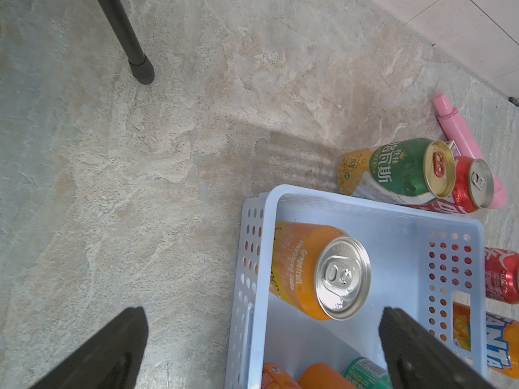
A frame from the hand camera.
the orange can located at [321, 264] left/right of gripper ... right
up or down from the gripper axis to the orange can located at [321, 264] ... down
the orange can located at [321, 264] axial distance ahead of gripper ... 65 millimeters
